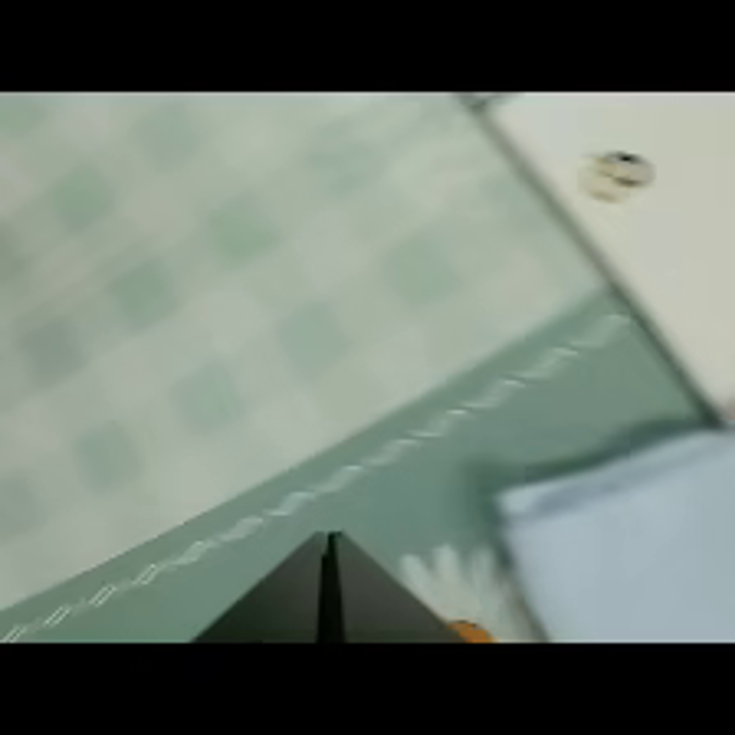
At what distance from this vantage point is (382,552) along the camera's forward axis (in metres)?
0.443

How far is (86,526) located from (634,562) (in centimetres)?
33.2

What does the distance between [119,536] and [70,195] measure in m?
0.232

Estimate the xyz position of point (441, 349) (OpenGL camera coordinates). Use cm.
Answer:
(7.3, 3.5, -45.1)

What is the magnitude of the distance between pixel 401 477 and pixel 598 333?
141 millimetres

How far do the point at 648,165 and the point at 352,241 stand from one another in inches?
6.98

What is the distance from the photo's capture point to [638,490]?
420 mm

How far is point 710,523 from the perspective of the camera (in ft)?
1.349

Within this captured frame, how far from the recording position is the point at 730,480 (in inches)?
16.22

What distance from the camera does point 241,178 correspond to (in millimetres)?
487

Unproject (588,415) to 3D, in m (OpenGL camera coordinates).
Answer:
(0.154, -0.004, -0.430)

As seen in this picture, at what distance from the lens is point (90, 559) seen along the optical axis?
483mm

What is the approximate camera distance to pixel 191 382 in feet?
1.578

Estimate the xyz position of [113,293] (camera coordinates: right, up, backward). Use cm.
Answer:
(-13.7, 7.6, -49.9)

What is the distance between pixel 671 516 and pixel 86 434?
1.171 feet

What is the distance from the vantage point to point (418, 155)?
46.7cm

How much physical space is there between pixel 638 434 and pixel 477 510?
99mm

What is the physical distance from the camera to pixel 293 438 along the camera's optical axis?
464mm
